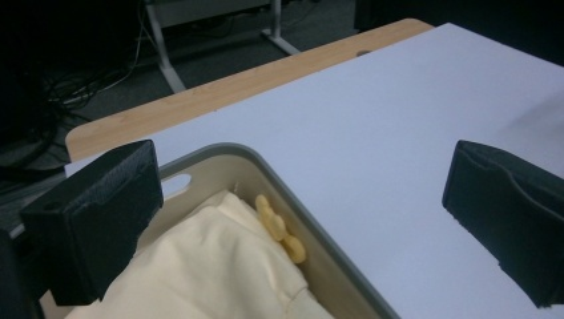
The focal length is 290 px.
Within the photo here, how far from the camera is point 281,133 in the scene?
40.0 cm

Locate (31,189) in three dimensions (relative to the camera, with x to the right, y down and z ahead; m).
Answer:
(-1.039, 0.123, 1.186)

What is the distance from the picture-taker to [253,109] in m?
0.434

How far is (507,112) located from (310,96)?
0.312 m

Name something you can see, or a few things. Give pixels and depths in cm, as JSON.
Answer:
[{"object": "cloth", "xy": [205, 273], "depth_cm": 25.3}]

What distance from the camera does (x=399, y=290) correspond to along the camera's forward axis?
10.30 inches

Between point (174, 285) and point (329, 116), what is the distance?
0.979ft

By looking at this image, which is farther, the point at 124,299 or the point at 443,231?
the point at 443,231

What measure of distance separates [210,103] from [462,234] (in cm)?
38.9

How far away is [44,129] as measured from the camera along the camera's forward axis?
136.8 centimetres

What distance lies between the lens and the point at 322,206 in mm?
321

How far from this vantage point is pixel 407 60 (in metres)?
0.551

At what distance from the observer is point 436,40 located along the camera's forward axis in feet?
2.010

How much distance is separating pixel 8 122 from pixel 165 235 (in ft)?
5.022

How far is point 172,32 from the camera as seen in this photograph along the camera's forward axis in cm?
194.6

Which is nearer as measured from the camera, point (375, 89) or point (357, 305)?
point (357, 305)

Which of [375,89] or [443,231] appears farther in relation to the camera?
[375,89]

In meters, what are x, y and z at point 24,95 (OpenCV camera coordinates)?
(-1.139, -0.287, 1.268)
